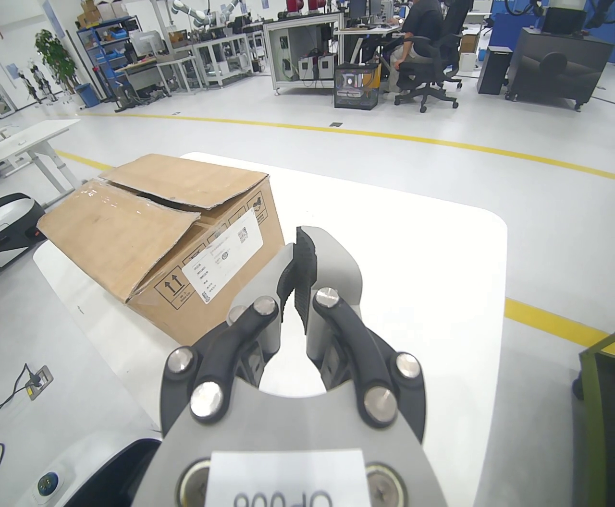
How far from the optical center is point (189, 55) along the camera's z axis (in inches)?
166.46

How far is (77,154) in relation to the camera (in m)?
2.956

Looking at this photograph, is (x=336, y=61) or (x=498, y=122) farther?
(x=336, y=61)

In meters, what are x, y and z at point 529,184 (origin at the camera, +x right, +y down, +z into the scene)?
(1.491, -0.396, 1.381)

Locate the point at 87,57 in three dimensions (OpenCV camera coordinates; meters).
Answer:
(-4.282, -3.818, 4.193)

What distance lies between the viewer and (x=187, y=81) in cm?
431.6

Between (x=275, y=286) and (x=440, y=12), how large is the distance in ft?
10.033

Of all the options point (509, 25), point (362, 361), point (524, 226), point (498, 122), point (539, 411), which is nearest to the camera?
point (362, 361)

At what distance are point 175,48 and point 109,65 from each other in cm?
132.9

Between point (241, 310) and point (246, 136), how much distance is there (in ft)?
8.969

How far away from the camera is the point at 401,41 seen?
246.0 centimetres

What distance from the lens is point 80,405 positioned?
857 mm

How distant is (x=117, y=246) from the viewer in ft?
0.872

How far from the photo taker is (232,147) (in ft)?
7.682

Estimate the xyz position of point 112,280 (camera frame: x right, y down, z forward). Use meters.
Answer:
(-0.196, 0.037, 0.234)

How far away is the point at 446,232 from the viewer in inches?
16.90

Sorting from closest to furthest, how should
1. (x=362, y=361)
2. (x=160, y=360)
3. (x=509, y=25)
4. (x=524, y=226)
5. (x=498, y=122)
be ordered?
(x=362, y=361) < (x=160, y=360) < (x=524, y=226) < (x=498, y=122) < (x=509, y=25)

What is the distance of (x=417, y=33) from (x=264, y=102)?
6.550ft

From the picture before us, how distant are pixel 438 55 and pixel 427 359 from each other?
9.485 feet

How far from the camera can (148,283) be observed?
0.233 metres

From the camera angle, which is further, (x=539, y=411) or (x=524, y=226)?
(x=524, y=226)

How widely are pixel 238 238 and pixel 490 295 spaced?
0.388m
